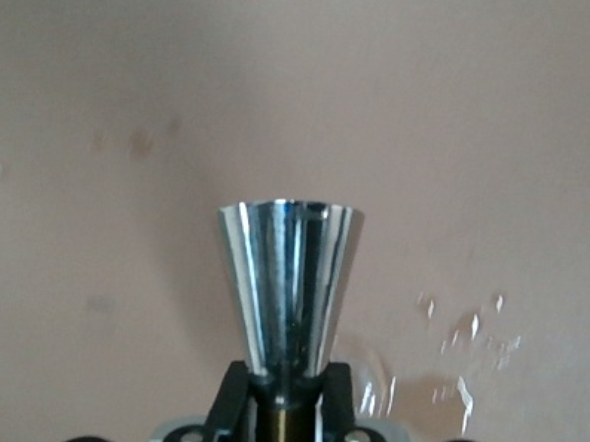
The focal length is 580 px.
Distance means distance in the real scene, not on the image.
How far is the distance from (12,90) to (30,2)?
0.059 metres

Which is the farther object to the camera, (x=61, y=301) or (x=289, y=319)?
(x=61, y=301)

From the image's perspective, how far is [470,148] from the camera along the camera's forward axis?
350mm

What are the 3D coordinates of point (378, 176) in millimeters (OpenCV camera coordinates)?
(52, -28, 358)

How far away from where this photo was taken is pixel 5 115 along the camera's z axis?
38.8 cm

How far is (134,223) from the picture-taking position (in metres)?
0.380

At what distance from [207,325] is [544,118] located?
24.9cm

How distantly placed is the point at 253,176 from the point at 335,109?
0.067 m

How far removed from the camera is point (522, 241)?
349 mm

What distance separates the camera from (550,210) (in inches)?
13.62

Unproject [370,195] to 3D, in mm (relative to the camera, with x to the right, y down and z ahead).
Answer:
(48, -16, 360)

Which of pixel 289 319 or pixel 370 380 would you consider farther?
pixel 370 380

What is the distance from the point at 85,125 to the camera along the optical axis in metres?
0.381

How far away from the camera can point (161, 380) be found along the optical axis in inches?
15.06

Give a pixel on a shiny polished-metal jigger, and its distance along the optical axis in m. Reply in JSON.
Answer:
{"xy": [286, 292], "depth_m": 0.135}

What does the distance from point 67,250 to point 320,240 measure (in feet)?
0.970

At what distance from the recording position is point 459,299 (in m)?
0.356

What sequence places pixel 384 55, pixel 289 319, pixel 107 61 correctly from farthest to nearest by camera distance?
pixel 107 61
pixel 384 55
pixel 289 319
